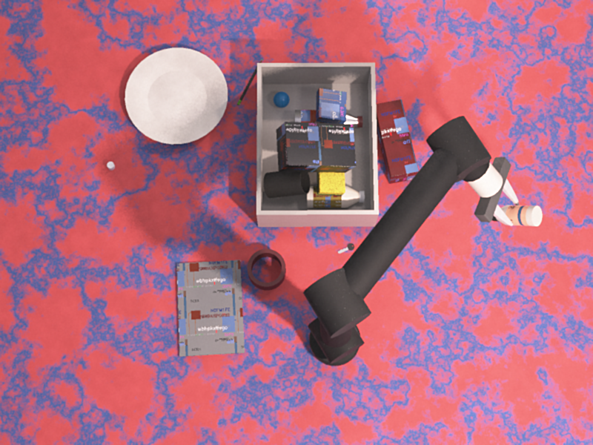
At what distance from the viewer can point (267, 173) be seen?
2763 millimetres

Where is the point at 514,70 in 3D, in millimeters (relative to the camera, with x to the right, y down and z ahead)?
(579, -406, 2910)

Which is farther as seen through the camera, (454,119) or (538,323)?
(538,323)

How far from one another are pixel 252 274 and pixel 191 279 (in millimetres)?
160

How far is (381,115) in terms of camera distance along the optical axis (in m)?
2.809

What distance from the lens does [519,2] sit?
2.960m

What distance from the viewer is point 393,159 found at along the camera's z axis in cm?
277.9

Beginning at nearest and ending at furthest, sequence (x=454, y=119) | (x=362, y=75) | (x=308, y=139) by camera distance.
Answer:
(x=454, y=119) → (x=308, y=139) → (x=362, y=75)

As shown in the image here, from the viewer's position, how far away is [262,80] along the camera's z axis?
2.871 meters

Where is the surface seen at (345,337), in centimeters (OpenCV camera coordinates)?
(10.9, 25.8, 245.1)

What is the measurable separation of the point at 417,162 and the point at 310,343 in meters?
0.555

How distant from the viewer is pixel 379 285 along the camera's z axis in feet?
9.062

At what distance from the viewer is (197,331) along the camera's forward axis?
2723 mm

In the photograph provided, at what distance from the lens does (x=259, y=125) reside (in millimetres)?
2743

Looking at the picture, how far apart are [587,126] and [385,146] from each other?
0.547 m

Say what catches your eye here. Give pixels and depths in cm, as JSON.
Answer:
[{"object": "box", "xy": [316, 147], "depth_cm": 266.0}]

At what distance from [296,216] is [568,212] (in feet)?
2.326

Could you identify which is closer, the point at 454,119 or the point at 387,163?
the point at 454,119
